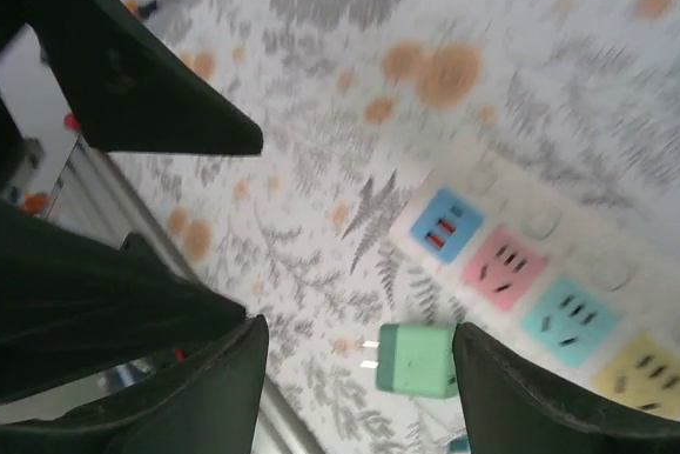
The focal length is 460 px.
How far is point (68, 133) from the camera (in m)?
0.593
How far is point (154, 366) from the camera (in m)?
0.429
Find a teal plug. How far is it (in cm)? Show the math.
Location: (416, 361)
Endpoints: (409, 396), (411, 325)
Apparent span = √((411 − 409)² + (396 − 325)²) = 71 px
True span ≈ 4.0 cm
Distance from the camera = focal length × true span / apparent span = 460 × 4.0 / 71 = 25.9 cm
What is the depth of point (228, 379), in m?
0.108
